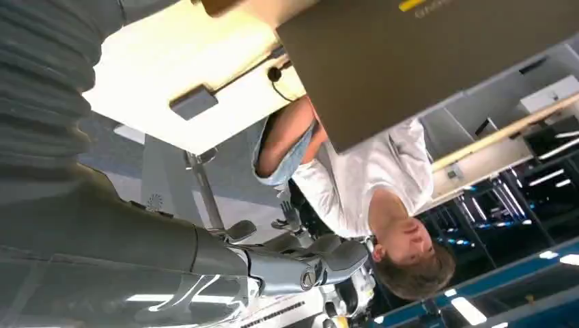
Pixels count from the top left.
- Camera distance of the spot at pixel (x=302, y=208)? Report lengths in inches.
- 80.1 inches
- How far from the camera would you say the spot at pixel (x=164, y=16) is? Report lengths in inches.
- 13.8 inches
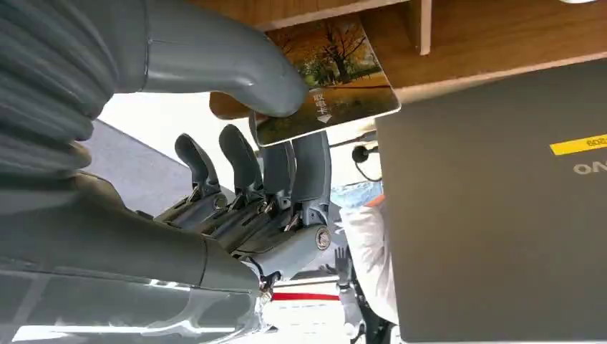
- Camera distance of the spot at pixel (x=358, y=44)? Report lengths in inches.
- 5.5 inches
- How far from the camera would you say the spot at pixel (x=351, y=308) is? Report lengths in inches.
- 67.1 inches
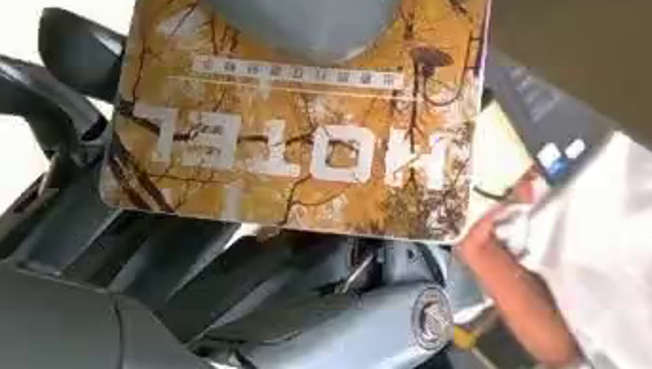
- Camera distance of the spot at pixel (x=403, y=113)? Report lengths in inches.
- 4.7 inches
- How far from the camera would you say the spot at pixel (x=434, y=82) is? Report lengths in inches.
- 4.6 inches
